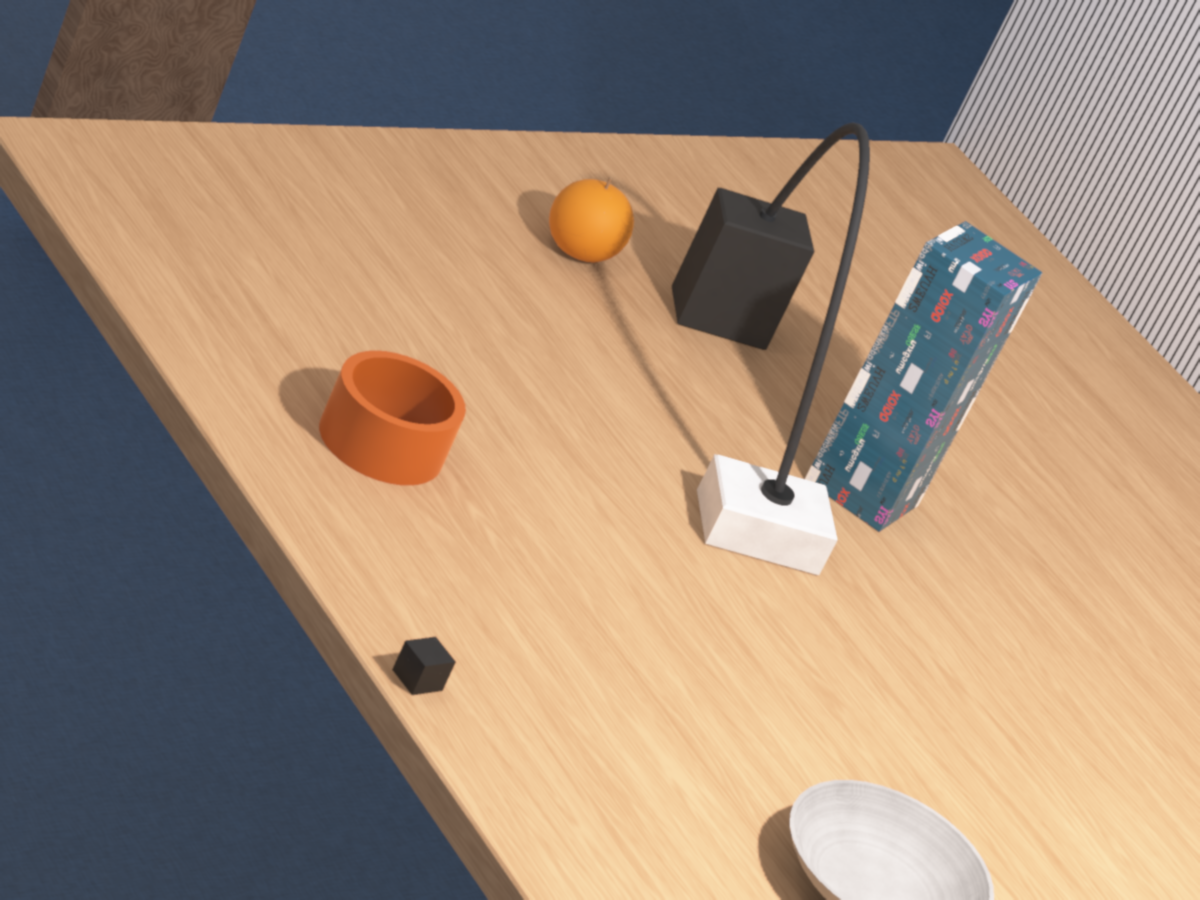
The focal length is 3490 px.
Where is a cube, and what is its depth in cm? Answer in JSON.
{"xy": [423, 665], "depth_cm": 221.8}
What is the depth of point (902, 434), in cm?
257.7
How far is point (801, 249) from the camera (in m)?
2.719
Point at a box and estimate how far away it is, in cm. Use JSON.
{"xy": [923, 374], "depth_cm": 255.3}
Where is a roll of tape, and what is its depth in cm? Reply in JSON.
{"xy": [392, 418], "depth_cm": 239.3}
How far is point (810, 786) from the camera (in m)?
2.315
